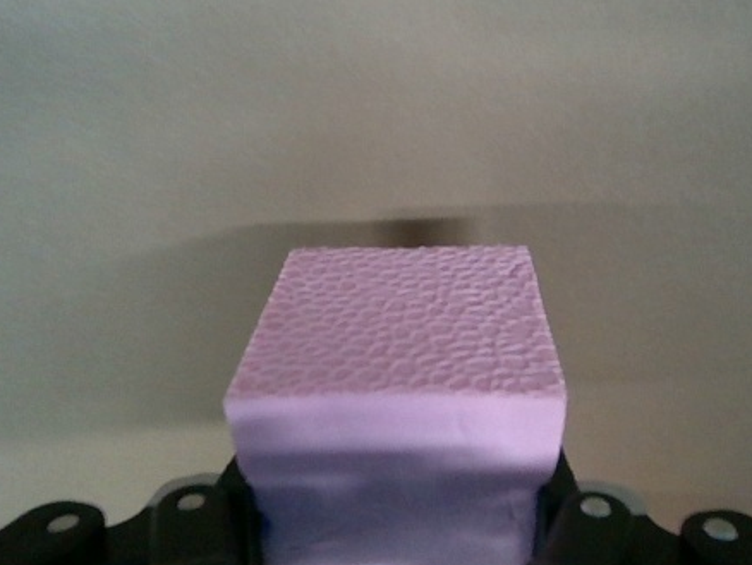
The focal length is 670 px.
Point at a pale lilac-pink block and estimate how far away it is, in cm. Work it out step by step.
Location: (395, 399)
Edge pixels: (232, 431), (560, 431)
Apparent span = 560 − 232 = 328 px
Real span ≈ 5.9 cm
Depth = focal length × real span / apparent span = 670 × 5.9 / 328 = 12.1 cm
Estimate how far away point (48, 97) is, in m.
0.177
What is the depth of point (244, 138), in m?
0.184
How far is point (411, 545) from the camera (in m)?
0.131
